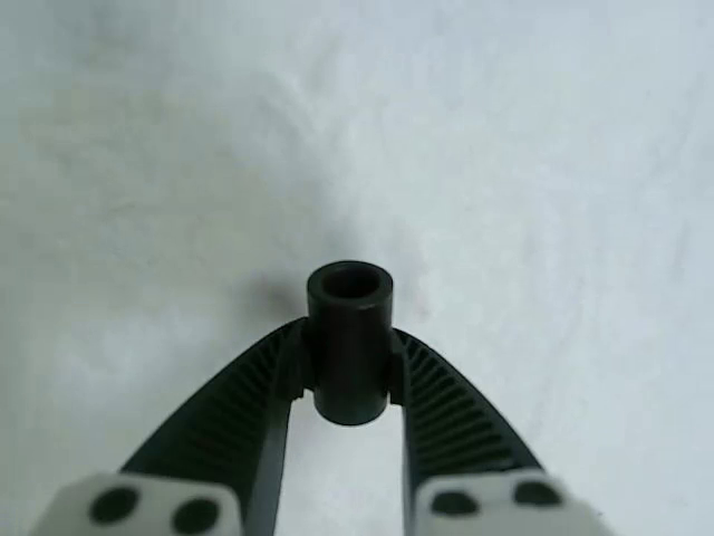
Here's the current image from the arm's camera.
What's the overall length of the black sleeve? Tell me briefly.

I'd guess 4.1 cm.

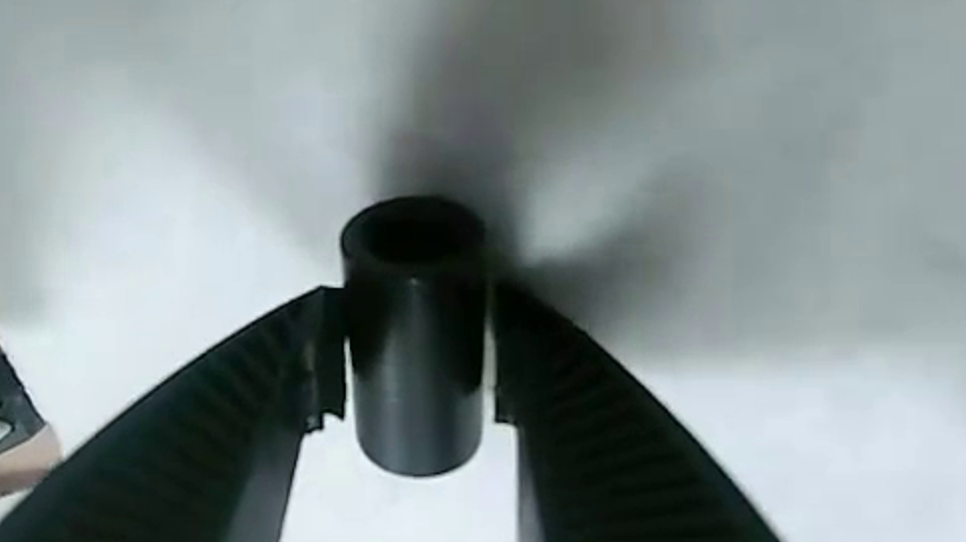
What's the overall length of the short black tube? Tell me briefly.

I'd guess 4.2 cm.

